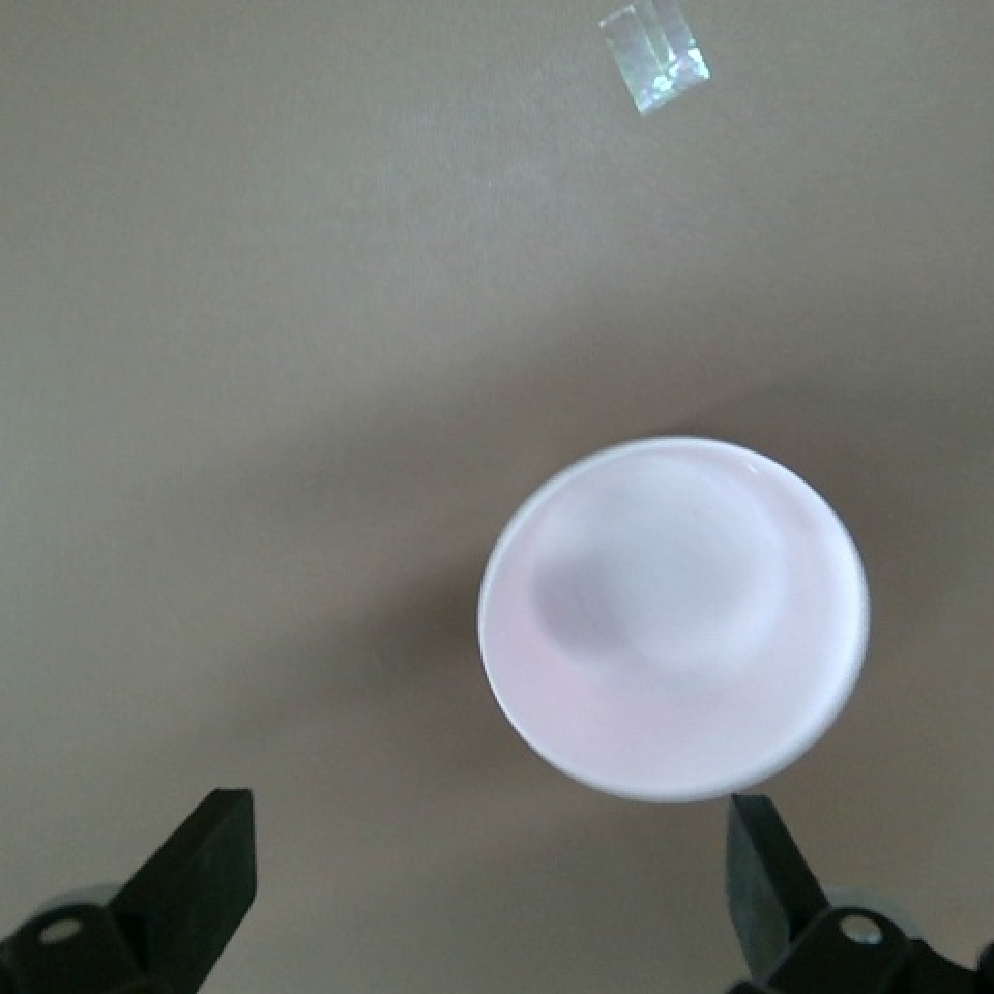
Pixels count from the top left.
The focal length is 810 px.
vertical distance from gripper axis to the pink bowl located at <674, 616> (end-effector frame)?
Answer:
1.4 cm up.
Left or right: which way must the jaws travel to line up with the pink bowl located at <674, 616>?
Options: right | left
Answer:
right
How far forward, along the gripper's axis, is the pink bowl located at <674, 616> from the tips of the jaws?
Options: 5.7 cm | 11.5 cm | 23.1 cm | 2.9 cm
Answer:
11.5 cm
